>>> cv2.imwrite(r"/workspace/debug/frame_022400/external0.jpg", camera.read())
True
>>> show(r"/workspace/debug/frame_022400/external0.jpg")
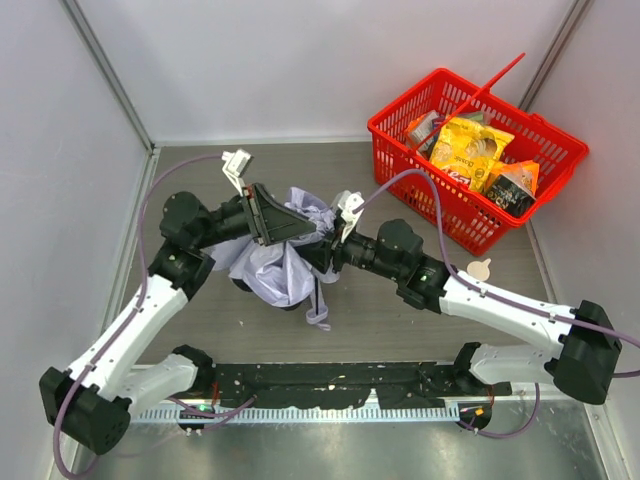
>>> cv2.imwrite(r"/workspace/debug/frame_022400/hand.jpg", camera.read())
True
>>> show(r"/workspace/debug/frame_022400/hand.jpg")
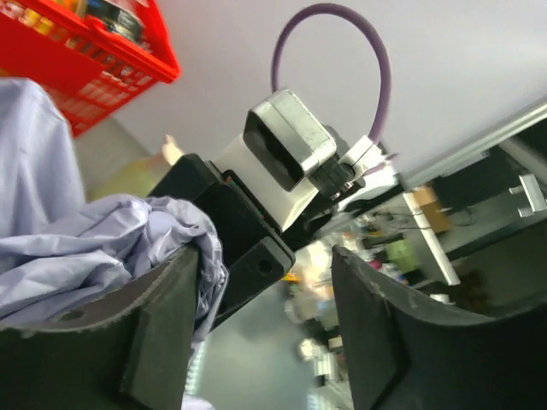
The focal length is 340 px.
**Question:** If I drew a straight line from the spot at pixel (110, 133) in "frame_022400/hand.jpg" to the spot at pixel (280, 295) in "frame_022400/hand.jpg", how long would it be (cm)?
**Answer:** 58.6 cm

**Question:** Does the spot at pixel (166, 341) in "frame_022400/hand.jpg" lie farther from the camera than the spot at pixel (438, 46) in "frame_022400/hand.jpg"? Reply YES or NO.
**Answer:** NO

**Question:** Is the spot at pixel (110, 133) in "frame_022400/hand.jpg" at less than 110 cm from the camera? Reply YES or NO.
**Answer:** YES

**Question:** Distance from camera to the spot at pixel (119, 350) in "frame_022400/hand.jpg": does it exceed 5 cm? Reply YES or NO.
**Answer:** YES

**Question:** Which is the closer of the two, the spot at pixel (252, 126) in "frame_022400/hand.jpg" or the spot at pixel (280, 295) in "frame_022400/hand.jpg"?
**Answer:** the spot at pixel (252, 126) in "frame_022400/hand.jpg"

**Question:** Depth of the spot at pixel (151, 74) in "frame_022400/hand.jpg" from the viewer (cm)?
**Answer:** 49.2 cm

